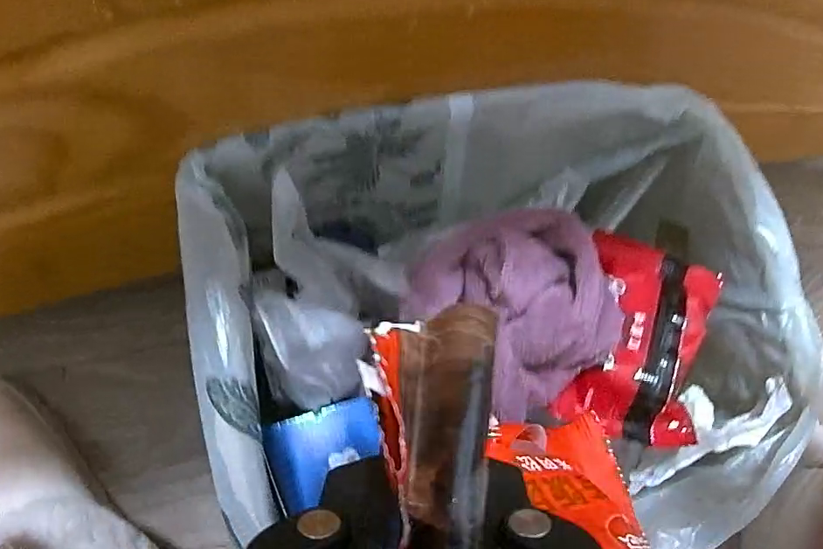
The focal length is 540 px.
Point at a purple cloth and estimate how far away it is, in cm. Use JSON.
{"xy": [521, 263], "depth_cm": 18.9}
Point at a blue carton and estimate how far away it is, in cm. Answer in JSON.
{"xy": [341, 433], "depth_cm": 20.2}
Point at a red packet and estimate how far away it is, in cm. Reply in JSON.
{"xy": [667, 299], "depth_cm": 20.7}
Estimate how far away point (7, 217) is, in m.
0.174
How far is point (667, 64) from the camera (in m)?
0.210
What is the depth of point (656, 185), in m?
0.277
